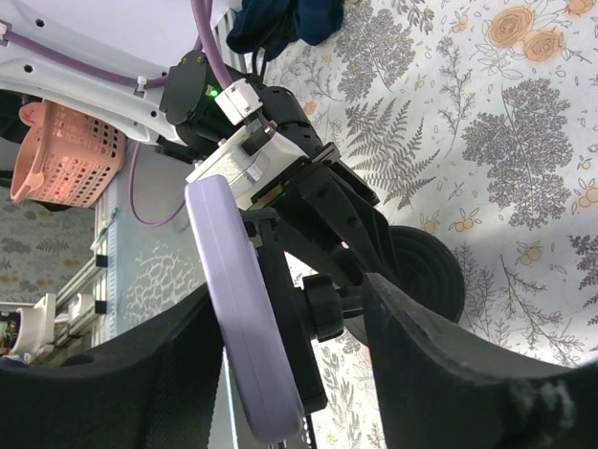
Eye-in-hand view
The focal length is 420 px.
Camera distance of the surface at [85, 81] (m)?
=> roughly 0.340 m
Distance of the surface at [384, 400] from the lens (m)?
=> roughly 0.122 m
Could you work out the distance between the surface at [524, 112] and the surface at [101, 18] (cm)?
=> roughly 71.0 cm
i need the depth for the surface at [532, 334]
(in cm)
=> roughly 31.5 cm
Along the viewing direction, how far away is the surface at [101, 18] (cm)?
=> roughly 72.9 cm
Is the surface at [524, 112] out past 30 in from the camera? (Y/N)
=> N
